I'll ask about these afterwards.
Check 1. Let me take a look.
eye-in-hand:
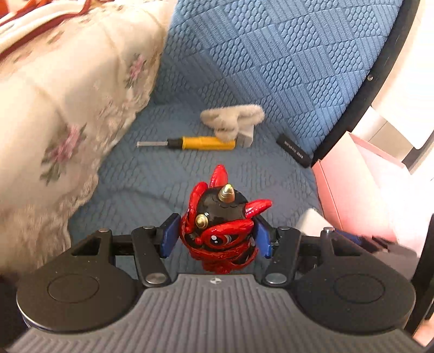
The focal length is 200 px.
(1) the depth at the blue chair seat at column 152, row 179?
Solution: 10.4 inches.
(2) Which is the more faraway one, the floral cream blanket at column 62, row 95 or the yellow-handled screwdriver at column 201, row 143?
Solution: The yellow-handled screwdriver.
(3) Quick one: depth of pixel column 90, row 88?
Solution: 6.9 inches.
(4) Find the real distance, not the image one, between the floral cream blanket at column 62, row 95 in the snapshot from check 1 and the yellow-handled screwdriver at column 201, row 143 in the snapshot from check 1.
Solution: 8.5 inches.
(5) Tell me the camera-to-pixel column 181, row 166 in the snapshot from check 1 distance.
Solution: 11.6 inches.
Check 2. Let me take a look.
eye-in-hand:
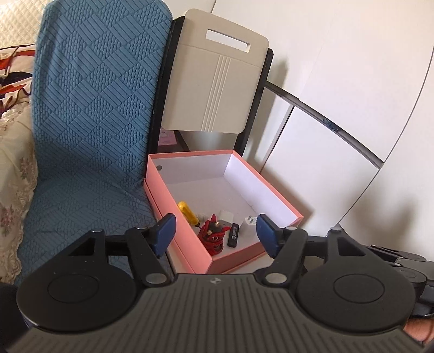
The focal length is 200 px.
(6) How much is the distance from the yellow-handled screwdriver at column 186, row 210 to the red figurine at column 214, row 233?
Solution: 3.2 inches.
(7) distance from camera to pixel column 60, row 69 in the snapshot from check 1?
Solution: 5.3 inches.
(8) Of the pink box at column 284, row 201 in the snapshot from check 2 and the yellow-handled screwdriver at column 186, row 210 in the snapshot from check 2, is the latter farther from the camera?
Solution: No.
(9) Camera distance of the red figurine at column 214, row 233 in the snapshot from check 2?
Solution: 17.2 inches.
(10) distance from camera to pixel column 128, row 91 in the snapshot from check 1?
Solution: 10.3 inches.
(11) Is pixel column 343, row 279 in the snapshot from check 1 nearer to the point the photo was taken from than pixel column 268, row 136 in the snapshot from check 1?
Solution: Yes.
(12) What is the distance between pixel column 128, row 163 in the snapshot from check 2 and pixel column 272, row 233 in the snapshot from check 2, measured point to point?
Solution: 21.7 inches.
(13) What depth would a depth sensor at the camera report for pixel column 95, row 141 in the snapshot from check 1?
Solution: 8.4 inches.
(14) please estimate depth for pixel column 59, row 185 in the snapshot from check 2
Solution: 18.0 inches.
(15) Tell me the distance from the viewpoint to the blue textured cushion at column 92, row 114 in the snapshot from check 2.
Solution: 17.5 inches.
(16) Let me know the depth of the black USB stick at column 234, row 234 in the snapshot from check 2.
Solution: 21.3 inches.
